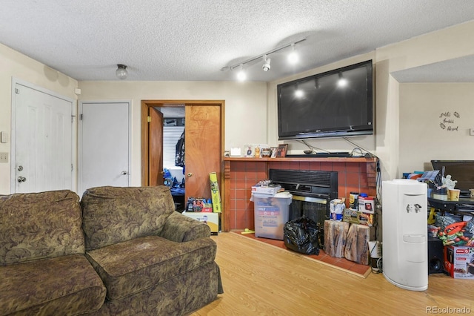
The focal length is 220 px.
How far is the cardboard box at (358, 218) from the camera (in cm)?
250.0
